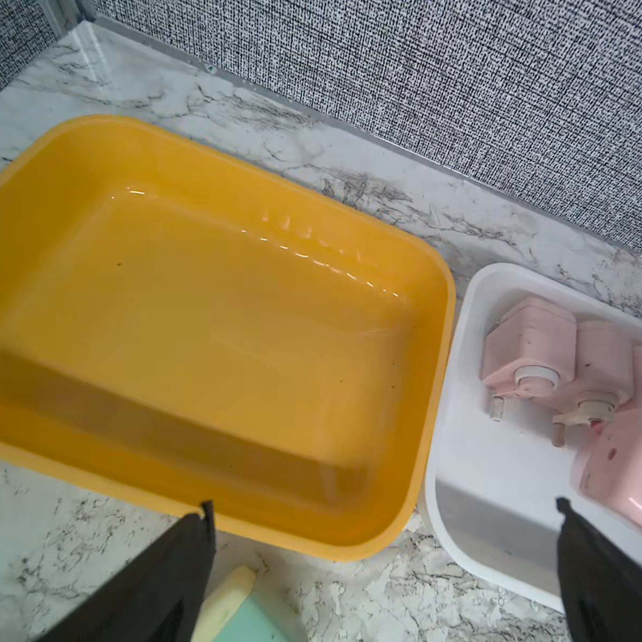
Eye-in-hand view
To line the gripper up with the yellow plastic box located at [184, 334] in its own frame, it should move 164 mm left and 57 mm down.
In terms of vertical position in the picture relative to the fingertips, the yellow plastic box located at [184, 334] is further up.
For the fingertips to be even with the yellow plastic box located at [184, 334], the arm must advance 211 mm.
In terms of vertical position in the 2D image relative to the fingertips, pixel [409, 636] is further down.
